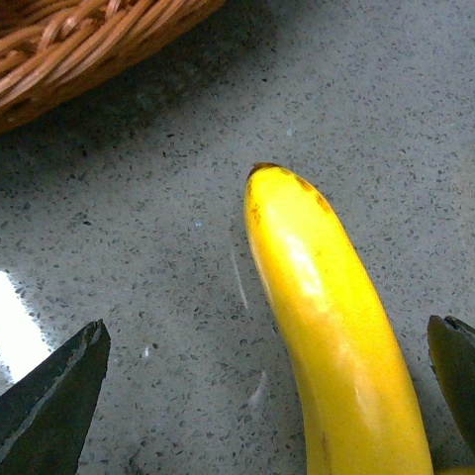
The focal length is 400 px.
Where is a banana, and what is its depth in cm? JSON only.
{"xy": [363, 425], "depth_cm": 11.8}
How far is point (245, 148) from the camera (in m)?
0.186
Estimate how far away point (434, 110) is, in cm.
21.1
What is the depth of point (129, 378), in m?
0.149
